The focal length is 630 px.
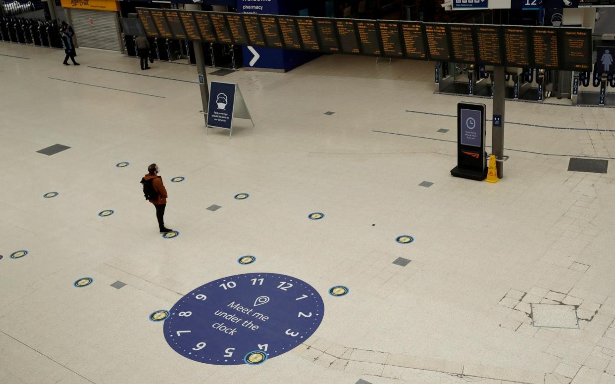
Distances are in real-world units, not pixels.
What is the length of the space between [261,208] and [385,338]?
13.6 ft

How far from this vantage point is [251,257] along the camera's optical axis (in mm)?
9336

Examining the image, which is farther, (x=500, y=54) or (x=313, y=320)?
(x=500, y=54)

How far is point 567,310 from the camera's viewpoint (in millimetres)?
7570

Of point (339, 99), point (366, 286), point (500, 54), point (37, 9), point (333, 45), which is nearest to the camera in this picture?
point (366, 286)

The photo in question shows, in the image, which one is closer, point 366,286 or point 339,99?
point 366,286

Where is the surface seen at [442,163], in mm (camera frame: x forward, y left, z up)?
(12039, -2579, 544)

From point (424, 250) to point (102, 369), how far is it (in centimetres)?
463

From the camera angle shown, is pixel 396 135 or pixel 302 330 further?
pixel 396 135

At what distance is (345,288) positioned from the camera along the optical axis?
27.5 feet

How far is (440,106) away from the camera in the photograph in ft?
50.0

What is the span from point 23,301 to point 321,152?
6.49m

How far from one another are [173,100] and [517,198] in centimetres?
1045

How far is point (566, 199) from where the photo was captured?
10.2 metres

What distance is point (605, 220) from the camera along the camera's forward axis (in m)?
9.48

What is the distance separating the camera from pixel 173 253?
9.62 m

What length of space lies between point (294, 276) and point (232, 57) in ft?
43.2

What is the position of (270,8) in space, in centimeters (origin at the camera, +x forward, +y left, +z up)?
(1900, 111, 553)

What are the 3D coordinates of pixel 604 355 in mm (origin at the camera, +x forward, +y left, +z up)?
(6770, -3196, -1759)

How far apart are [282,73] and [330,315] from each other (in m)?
12.8

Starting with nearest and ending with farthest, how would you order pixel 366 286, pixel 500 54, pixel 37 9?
pixel 366 286 < pixel 500 54 < pixel 37 9

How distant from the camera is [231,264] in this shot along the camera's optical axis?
920 centimetres

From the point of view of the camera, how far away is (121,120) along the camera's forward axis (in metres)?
16.2
